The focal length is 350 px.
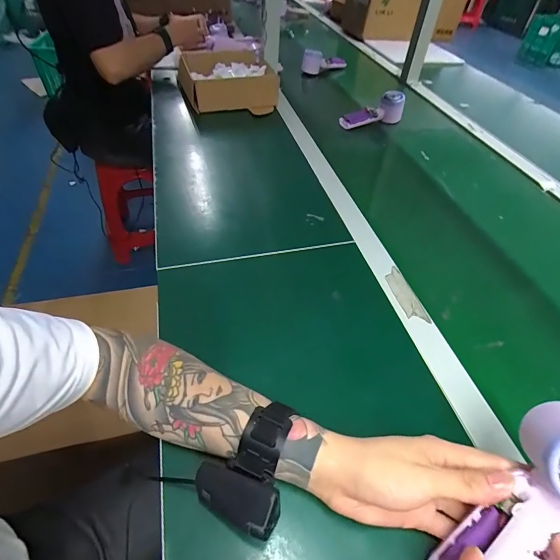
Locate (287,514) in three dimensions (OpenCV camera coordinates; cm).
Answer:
(0.7, 19.7, 29.2)

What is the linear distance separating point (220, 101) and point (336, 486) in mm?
791

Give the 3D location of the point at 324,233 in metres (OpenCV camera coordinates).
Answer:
(0.091, -0.095, 0.718)

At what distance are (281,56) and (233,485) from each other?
161.8 cm

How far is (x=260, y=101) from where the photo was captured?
83.0 cm

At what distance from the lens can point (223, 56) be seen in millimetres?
879

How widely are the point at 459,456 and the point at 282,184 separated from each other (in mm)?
545

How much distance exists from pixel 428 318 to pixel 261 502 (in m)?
0.304

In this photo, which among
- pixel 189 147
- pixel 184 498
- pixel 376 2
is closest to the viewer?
pixel 184 498

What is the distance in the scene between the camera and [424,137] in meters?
0.765

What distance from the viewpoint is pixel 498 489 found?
0.248m

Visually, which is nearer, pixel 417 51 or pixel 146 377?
pixel 146 377

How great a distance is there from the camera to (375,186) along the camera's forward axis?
4.083 ft

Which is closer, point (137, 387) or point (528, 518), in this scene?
point (528, 518)

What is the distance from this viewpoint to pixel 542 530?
0.753 feet

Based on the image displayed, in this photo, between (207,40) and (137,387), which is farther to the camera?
(207,40)

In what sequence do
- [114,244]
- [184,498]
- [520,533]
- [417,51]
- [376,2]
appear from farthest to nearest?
[114,244] → [376,2] → [417,51] → [184,498] → [520,533]

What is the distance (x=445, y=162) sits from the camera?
0.743 m

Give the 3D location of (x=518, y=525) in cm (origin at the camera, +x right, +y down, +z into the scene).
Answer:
(16.1, 16.5, 23.5)

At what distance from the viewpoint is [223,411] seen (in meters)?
0.300

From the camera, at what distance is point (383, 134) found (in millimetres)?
913

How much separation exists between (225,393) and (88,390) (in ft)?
0.390

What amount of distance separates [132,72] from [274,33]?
1.250 ft
